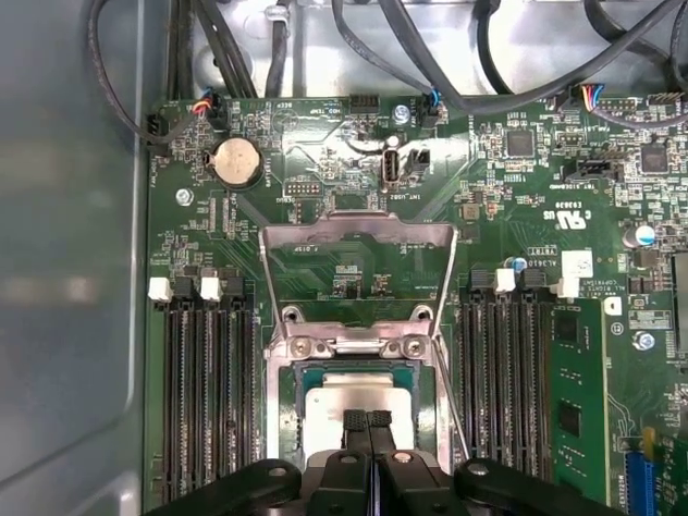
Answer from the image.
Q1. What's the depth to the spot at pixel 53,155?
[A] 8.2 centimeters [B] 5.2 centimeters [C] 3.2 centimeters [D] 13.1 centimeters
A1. D

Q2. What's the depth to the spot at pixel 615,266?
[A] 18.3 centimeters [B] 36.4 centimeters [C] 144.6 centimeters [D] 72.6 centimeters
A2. A

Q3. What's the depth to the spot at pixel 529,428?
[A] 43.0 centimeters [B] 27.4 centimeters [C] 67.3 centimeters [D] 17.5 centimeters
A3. D

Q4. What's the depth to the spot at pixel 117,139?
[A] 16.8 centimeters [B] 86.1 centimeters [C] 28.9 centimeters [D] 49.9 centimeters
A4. A

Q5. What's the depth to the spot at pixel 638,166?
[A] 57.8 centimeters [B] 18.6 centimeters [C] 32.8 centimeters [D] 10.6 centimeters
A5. B

